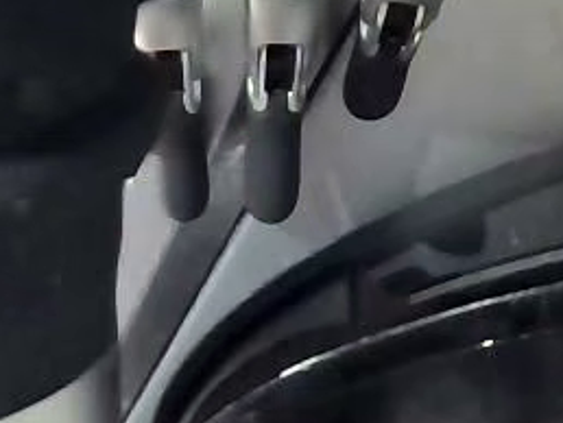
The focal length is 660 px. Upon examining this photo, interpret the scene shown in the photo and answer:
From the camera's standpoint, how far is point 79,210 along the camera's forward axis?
57 millimetres

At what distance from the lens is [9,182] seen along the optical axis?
0.051 meters

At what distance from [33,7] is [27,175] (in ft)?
0.044

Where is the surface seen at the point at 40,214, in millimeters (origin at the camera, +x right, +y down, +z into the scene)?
(-20, 0, 54)

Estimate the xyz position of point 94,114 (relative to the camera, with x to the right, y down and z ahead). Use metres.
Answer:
(-0.016, -0.008, 0.055)

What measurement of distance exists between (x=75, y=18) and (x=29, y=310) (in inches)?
1.02

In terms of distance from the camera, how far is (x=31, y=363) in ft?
0.199

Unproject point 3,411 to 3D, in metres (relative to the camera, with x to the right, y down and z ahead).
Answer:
(-0.026, 0.019, 0.061)

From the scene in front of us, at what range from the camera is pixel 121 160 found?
60mm

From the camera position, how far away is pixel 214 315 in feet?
0.639

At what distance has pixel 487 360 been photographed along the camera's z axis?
142 mm

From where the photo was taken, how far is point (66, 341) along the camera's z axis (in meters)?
0.062

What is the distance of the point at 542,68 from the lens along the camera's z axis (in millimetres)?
131

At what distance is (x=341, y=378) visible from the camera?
157 millimetres
